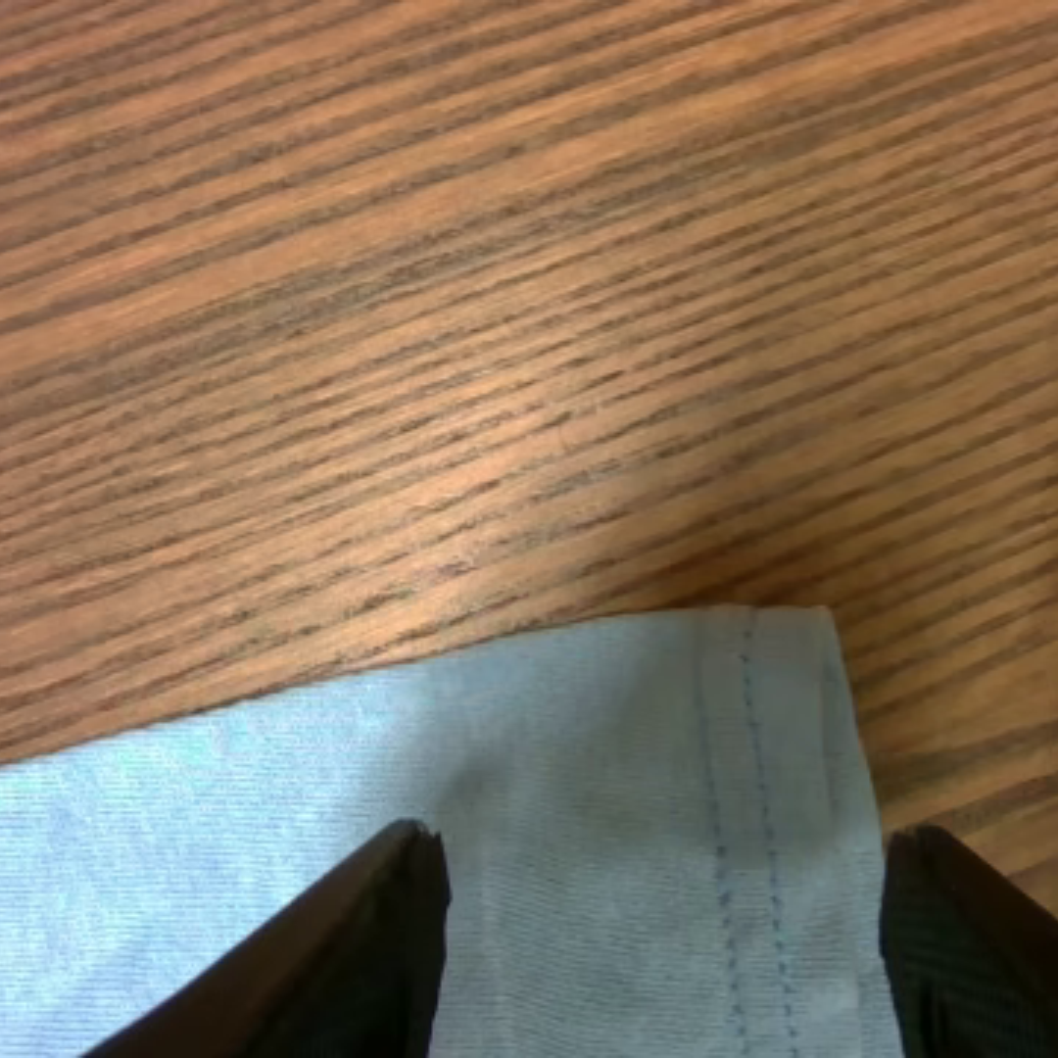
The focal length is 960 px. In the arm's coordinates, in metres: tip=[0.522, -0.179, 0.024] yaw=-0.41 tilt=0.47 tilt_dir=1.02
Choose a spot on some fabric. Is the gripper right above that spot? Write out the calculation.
Fabric: at (621, 753)
Spot straight below the gripper: (645, 805)
Offset right in the image: about -0.003 m
Offset up in the image: about 0.006 m
Image right, in the arm's axes = (cos(yaw), sin(yaw)) = (cos(-0.41), sin(-0.41)) = (0.917, -0.399)
Image up, in the arm's axes = (-sin(yaw), cos(yaw)) = (0.399, 0.917)
Move = offset right * image right + offset up * image up = -0.003 * (0.917, -0.399) + 0.006 * (0.399, 0.917) = (0.000, 0.007) m
New position = tip + move = (0.522, -0.179) + (0.000, 0.007) = (0.522, -0.172) m
Distance to move = sqrt(0.000^2 + 0.007^2) = 0.007 m
Lined up (within 0.02 m)? 0.007 < 0.02, so yes
